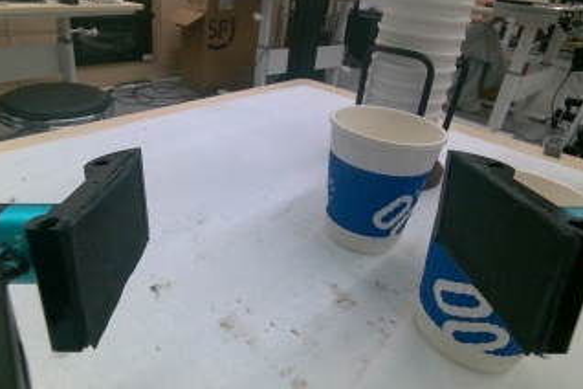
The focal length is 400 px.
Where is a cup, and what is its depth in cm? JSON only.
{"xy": [387, 142], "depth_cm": 24.3}
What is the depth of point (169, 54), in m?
2.898
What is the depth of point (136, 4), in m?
1.614
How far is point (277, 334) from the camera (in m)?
0.220
